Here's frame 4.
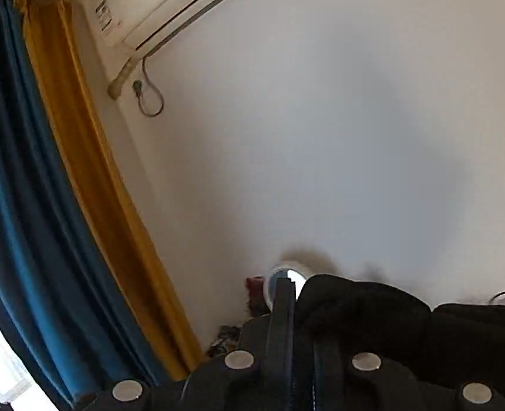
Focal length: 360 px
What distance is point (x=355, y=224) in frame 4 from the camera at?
1071 mm
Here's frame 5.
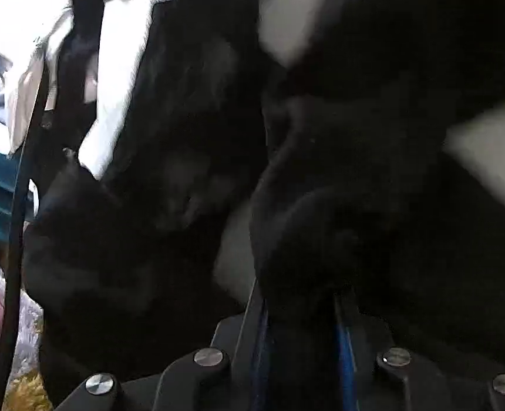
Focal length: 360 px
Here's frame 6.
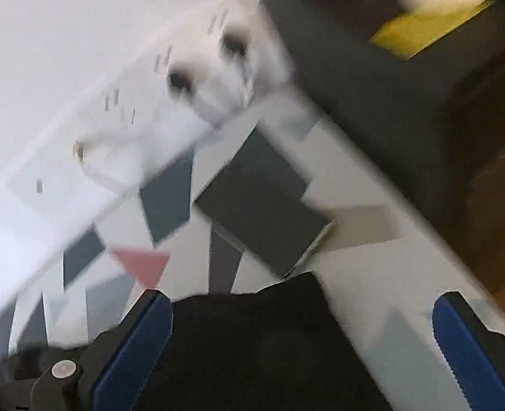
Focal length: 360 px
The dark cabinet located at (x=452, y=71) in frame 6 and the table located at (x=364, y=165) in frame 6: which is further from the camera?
the table
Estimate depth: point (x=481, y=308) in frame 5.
113 mm
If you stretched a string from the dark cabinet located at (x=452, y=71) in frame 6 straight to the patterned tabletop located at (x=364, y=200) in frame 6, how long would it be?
166 mm
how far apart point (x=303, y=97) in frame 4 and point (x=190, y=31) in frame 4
458 mm
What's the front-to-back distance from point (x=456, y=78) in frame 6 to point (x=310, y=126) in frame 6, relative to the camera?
231 mm
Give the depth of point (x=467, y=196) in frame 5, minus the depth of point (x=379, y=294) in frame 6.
-167 mm
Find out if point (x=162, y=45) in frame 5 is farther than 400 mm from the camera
no
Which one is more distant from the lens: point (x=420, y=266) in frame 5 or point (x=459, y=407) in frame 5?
point (x=420, y=266) in frame 5
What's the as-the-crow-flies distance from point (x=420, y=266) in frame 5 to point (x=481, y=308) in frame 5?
31 mm
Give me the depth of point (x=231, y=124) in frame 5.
182 mm
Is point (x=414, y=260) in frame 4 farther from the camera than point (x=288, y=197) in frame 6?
yes
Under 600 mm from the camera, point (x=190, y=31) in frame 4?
no
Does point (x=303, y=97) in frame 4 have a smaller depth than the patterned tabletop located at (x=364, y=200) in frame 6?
no
